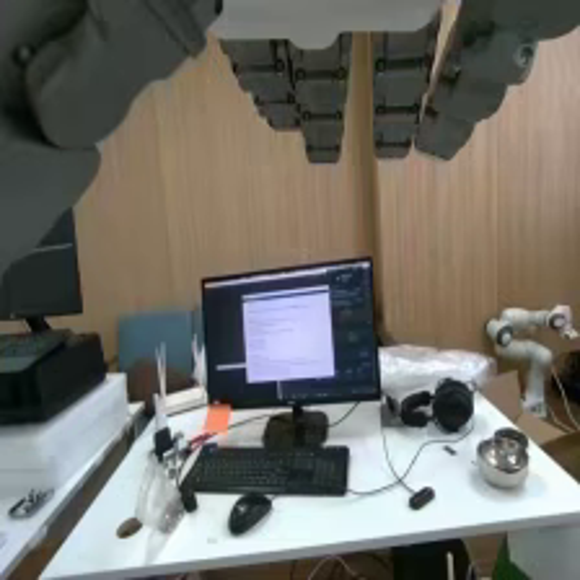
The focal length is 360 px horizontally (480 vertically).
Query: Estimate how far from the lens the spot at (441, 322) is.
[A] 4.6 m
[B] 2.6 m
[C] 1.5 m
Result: B
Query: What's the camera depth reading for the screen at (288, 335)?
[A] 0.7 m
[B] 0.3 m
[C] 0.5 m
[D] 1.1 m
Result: D
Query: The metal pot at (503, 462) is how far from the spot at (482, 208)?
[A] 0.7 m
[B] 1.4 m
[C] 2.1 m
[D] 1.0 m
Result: C
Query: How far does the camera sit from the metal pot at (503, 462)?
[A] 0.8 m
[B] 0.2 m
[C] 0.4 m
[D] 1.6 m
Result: A
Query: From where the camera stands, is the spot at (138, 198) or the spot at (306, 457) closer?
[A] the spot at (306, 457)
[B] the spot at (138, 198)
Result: A
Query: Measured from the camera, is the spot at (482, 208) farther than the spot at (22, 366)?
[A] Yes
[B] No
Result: A
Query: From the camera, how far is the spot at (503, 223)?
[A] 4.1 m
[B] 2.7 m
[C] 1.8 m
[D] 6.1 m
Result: B
